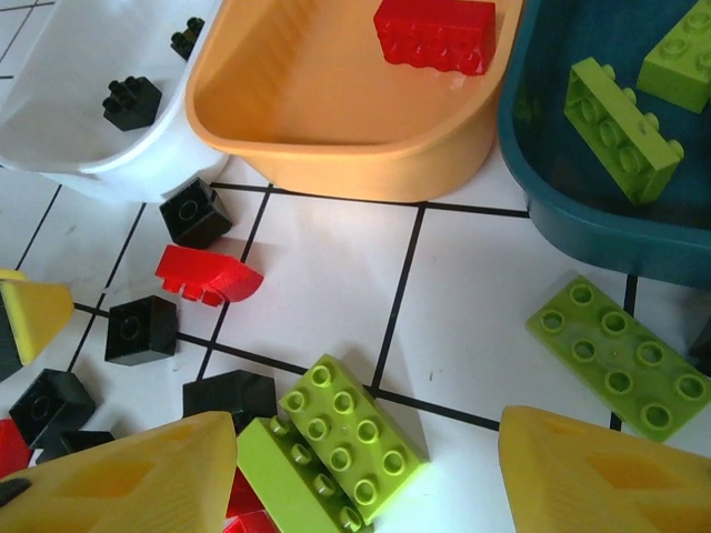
the small black cube seen at x=141, y=335 vs the orange tray nearer camera: small black cube
the long green brick seen at x=620, y=136 end-to-end length (m): 0.064
3D dist the orange tray seen at x=294, y=91 to the small green brick seen at x=656, y=391 (m): 0.257
more distant: the long green brick seen at x=620, y=136 or the small green brick seen at x=656, y=391: long green brick
the small black cube seen at x=141, y=335 span across (m): 0.037
